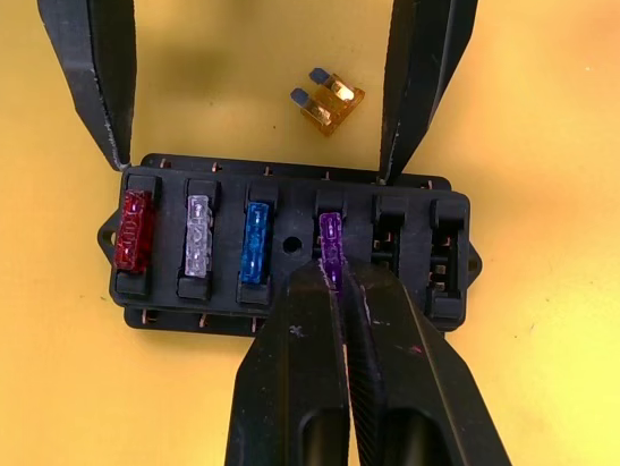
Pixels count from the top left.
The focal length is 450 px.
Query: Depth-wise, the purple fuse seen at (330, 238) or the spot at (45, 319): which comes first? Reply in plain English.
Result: In this photo, of the purple fuse seen at (330, 238) and the spot at (45, 319), the one closer to the camera is the purple fuse seen at (330, 238).
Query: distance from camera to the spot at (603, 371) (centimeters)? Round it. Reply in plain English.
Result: The range from the camera to the spot at (603, 371) is 14cm.
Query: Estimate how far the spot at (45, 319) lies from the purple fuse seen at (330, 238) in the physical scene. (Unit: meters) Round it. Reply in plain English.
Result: A straight line from the purple fuse seen at (330, 238) to the spot at (45, 319) would be 0.09m long.
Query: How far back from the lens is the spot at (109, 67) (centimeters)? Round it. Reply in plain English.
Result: Along the camera's viewing axis, the spot at (109, 67) is 11cm out.
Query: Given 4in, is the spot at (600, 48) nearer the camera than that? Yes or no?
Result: No
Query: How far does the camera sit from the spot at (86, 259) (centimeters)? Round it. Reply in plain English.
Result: From where the picture was taken, the spot at (86, 259) is about 13cm away.
